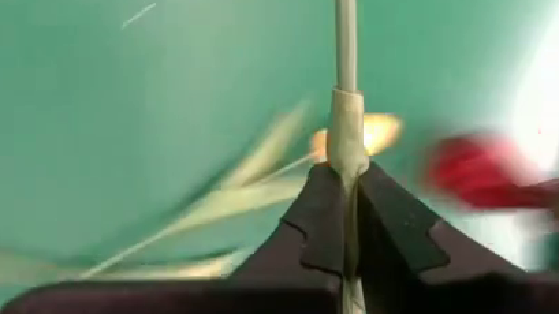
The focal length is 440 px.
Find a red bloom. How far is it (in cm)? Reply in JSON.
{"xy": [469, 174], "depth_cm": 36.0}
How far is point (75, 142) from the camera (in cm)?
25.7
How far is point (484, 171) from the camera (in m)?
0.355
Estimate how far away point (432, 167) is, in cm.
38.8
